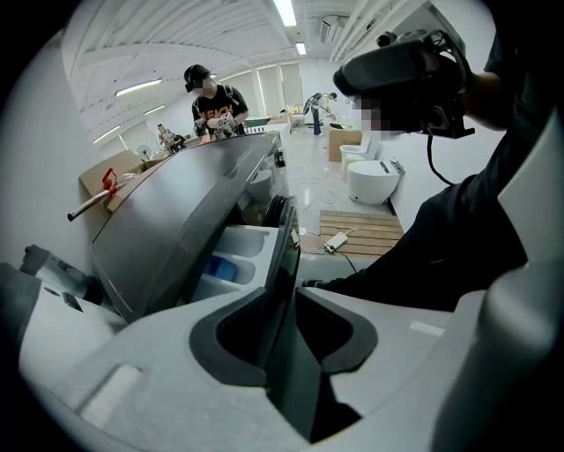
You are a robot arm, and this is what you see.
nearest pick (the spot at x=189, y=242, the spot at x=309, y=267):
the spot at x=189, y=242
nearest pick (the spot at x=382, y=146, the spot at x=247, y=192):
the spot at x=247, y=192
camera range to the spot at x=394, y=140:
1.35 meters
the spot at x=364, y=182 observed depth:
1.44 meters
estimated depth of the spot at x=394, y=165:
1.37 meters
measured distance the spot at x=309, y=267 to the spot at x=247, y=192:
0.94 meters
